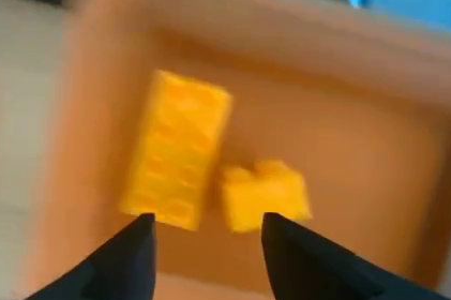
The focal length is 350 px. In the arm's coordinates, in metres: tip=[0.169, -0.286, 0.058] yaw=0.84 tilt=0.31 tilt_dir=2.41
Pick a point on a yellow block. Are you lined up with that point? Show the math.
Yellow block: at (266, 191)
Spot straight below the gripper: (202, 200)
Offset right in the picture ≈ 0.029 m
Offset up in the picture ≈ 0.007 m
Picture right, in the arm's axes = (cos(yaw), sin(yaw)) = (cos(0.84), sin(0.84)) = (0.667, 0.745)
Picture up, in the arm's axes = (-sin(yaw), cos(yaw)) = (-0.745, 0.667)
Move = offset right · picture right + offset up · picture up = 0.029 · (0.667, 0.745) + 0.007 · (-0.745, 0.667) = (0.014, 0.026) m
New position = tip + move = (0.169, -0.286) + (0.014, 0.026) = (0.183, -0.260) m
Distance to move = √(0.014² + 0.026²) = 0.030 m
Lined up (within 0.02 m)? 0.030 ≥ 0.02, so no
